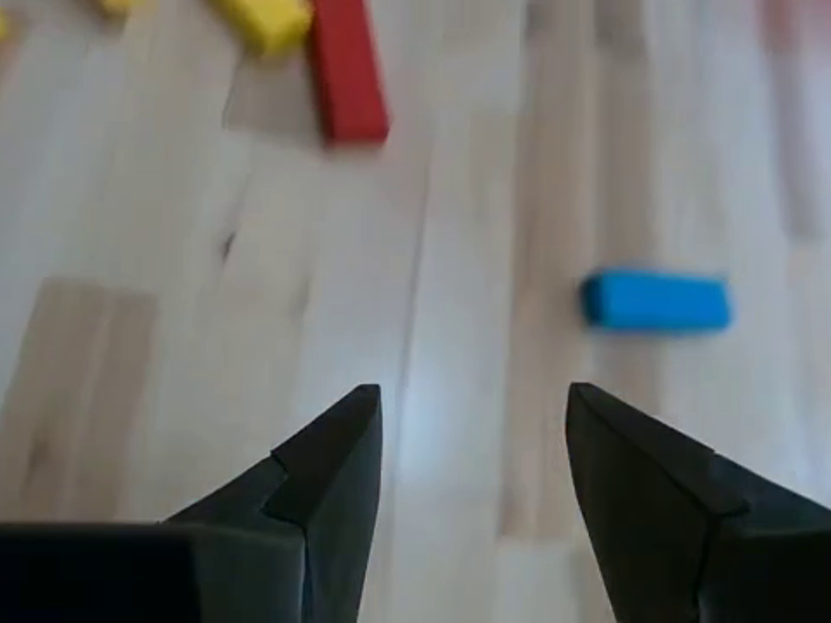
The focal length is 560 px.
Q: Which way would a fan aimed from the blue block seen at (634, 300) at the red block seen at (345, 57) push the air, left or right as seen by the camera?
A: left
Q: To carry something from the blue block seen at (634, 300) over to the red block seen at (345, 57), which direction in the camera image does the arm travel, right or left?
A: left
